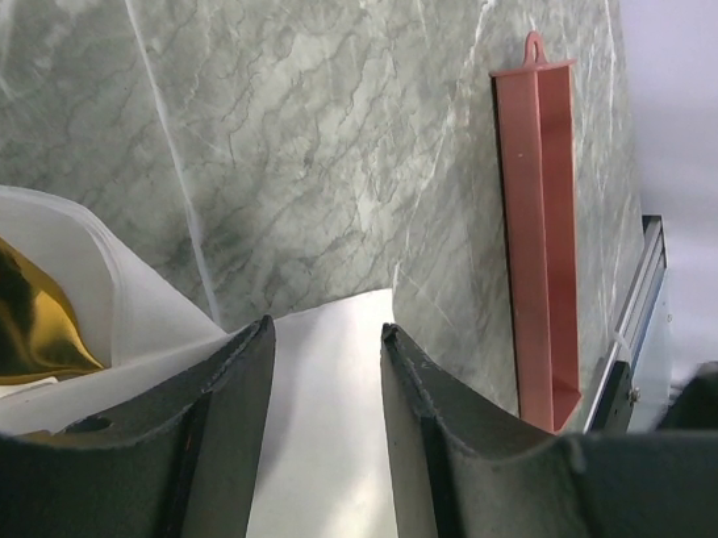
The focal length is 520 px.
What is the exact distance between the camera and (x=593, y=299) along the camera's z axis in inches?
16.10

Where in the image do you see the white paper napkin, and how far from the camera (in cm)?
(320, 453), 17.4 cm

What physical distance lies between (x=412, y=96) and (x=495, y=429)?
0.156 m

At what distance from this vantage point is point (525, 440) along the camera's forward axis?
69 millimetres

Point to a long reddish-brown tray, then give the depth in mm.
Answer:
[541, 242], 262 mm

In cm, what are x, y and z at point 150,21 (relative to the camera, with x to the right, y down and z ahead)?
(-5.0, -5.9, 12.0)

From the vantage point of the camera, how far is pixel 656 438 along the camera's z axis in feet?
0.111

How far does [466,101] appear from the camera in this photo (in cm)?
23.5

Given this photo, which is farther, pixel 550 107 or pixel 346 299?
pixel 550 107

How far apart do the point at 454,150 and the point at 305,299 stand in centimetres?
10.7

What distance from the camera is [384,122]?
0.191m

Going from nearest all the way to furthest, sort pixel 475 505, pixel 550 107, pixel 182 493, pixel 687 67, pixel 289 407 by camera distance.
pixel 475 505 → pixel 182 493 → pixel 289 407 → pixel 550 107 → pixel 687 67

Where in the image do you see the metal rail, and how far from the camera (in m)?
(642,295), 0.531 m

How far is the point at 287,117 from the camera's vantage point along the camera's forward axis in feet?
0.508

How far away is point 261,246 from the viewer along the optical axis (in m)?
0.151

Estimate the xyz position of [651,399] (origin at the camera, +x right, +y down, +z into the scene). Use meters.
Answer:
(0.339, 0.151, 0.602)

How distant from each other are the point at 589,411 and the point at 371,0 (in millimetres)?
371

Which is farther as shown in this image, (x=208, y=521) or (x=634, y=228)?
(x=634, y=228)

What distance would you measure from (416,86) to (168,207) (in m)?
0.119

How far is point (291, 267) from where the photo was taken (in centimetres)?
16.1
